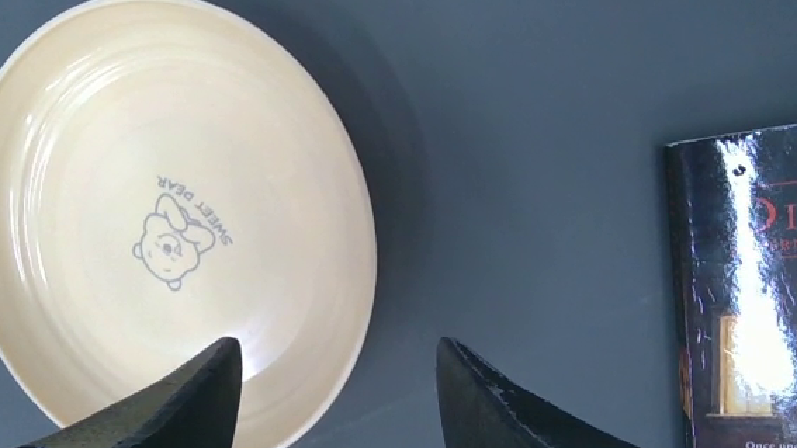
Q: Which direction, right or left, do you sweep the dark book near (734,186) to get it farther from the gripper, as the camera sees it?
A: Right.
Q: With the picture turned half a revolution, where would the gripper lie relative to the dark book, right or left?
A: Right.
